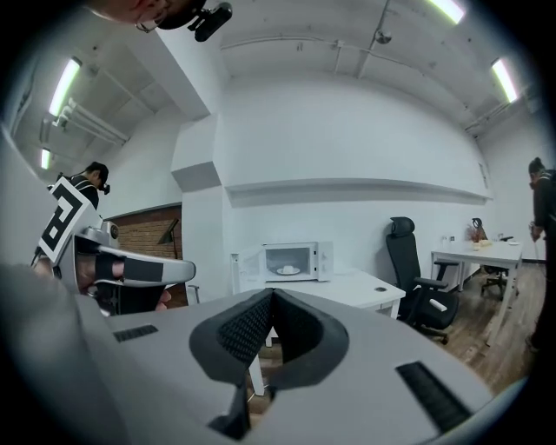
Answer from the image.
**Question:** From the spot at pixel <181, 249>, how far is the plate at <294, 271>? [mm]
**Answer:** 1042 mm.

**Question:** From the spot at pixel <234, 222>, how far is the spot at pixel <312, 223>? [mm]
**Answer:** 669 mm.

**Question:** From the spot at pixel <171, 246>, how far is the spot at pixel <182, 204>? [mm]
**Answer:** 446 mm.

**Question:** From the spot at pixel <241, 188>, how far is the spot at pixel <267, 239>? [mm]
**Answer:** 475 mm.

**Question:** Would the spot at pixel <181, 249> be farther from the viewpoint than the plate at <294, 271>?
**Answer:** Yes.

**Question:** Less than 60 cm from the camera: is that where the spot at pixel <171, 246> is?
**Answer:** No.

